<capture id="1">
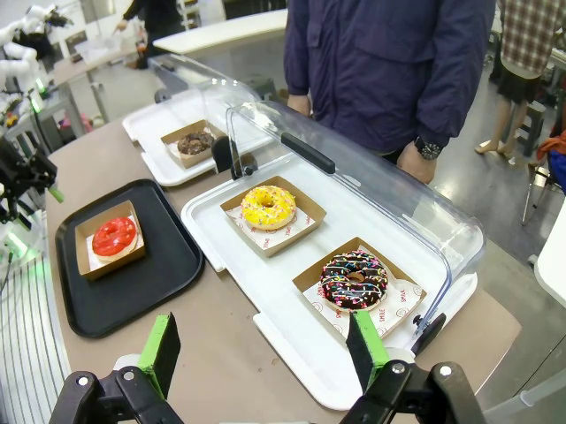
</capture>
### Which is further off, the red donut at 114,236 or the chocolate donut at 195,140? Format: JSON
{"estimate": "chocolate donut"}

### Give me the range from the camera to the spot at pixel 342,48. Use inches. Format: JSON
{"estimate_in": 22.3}

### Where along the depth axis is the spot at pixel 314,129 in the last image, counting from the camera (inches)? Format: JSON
{"estimate_in": 16.6}

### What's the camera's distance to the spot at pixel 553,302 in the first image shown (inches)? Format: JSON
{"estimate_in": 43.6}

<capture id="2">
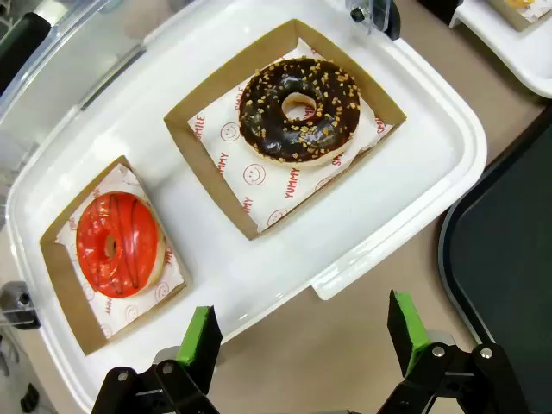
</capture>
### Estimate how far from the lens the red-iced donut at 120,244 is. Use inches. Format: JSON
{"estimate_in": 9.0}

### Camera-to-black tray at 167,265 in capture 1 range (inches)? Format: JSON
{"estimate_in": 19.6}

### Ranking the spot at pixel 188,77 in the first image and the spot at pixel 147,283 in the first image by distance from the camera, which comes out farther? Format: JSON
{"estimate": "spot at pixel 188,77 in the first image"}

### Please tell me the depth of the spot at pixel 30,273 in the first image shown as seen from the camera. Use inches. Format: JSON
{"estimate_in": 24.0}

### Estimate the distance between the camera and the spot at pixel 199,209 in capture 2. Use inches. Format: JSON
{"estimate_in": 10.3}

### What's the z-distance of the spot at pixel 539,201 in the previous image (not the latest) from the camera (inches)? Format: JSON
{"estimate_in": 63.2}

